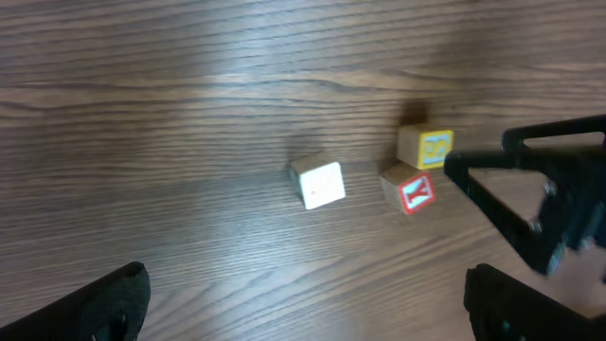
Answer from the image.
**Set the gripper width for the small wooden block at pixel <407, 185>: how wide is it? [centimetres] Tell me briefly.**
Something like 4.3 cm.

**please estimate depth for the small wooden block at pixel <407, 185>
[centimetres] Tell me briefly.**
24.5 cm or so.

